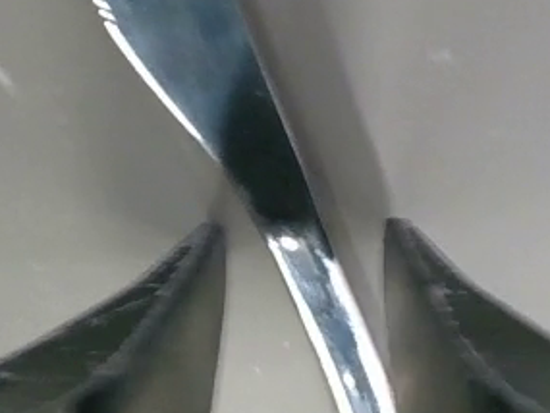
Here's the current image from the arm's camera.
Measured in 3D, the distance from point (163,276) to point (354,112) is 5.0 centimeters.
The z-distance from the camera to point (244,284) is 15.8 centimeters.
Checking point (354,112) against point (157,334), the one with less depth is point (157,334).
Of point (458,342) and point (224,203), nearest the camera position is point (458,342).
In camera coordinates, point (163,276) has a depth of 11.1 centimeters.
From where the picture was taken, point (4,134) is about 13.7 centimeters away.
